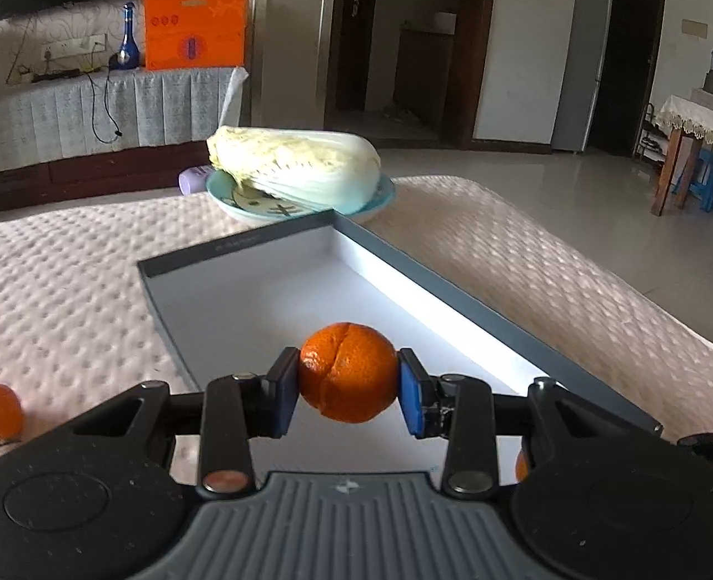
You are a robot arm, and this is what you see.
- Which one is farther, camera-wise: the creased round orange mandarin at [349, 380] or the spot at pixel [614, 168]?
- The spot at pixel [614, 168]
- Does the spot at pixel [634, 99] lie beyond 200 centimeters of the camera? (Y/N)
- Y
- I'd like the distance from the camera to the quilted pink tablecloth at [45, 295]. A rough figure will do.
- 28 centimeters
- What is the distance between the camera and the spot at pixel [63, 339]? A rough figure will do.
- 25 centimeters
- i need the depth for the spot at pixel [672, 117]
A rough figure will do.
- 172 centimeters
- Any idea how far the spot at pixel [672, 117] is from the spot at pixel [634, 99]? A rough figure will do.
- 181 centimeters
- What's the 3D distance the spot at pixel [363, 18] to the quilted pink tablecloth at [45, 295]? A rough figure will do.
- 346 centimeters
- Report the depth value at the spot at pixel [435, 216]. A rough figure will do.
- 47 centimeters
